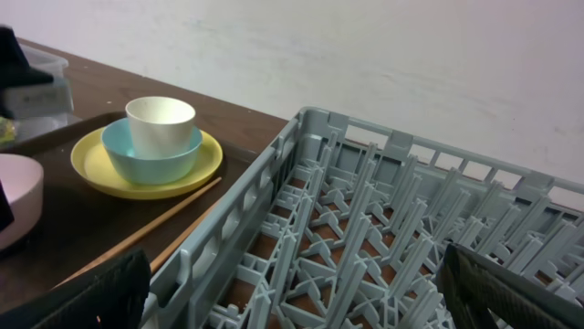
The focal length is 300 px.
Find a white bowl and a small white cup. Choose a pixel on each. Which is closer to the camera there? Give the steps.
White bowl: at (21, 169), depth ~ 28.8 cm
Small white cup: at (161, 115), depth ~ 36.9 cm
Comparison: 28.8 < 36.9
Closer to the camera: white bowl
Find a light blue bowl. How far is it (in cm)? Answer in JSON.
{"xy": [159, 172], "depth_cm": 34.9}
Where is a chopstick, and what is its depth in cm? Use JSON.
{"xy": [130, 240], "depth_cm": 28.7}
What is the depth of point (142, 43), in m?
0.667
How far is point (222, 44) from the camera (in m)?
0.609
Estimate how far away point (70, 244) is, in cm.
27.6
